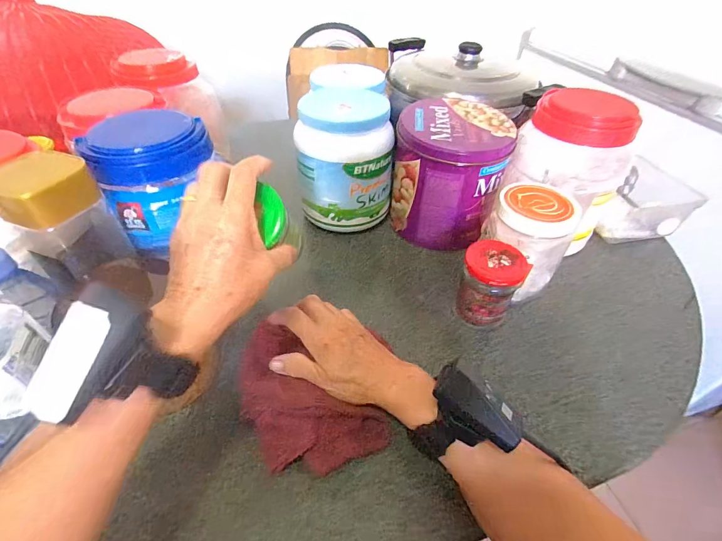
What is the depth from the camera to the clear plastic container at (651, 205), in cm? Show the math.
Edge pixels: (656, 165), (609, 242)
Real size across the view ≈ 14.0 cm
Apparent size = sqrt((656 - 609)^2 + (242 - 165)^2) = 90 px
Focal length ≈ 370 px
Distance from the camera = focal length * real size / apparent size = 370 * 14.0 / 90 = 57.6 cm
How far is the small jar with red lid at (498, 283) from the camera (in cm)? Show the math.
Edge pixels: (511, 245), (465, 321)
Real size across the view ≈ 10.2 cm
Apparent size = sqrt((511 - 465)^2 + (321 - 245)^2) = 89 px
Distance from the camera = focal length * real size / apparent size = 370 * 10.2 / 89 = 42.4 cm
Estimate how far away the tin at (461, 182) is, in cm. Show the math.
Edge pixels: (454, 97), (454, 250)
Real size across the view ≈ 22.0 cm
Apparent size = 250 - 97 = 153 px
Distance from the camera = focal length * real size / apparent size = 370 * 22.0 / 153 = 53.2 cm
